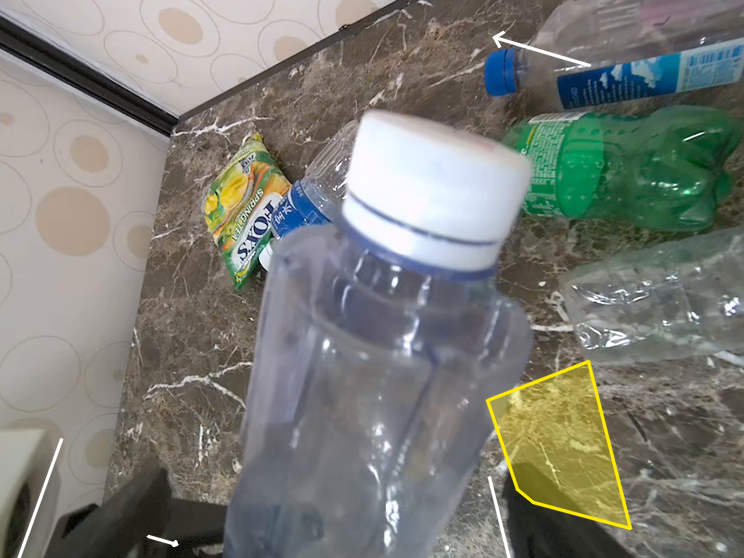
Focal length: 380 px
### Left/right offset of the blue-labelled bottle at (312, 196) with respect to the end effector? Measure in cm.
About 2.0 centimetres left.

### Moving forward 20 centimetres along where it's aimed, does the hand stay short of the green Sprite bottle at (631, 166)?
no

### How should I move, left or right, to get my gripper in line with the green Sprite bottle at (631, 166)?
Right, that's it.

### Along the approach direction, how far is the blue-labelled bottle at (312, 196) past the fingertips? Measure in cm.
27.8 centimetres in the pointing direction.

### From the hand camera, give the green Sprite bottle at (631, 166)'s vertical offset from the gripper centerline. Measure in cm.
Nudge it 4.1 centimetres up.

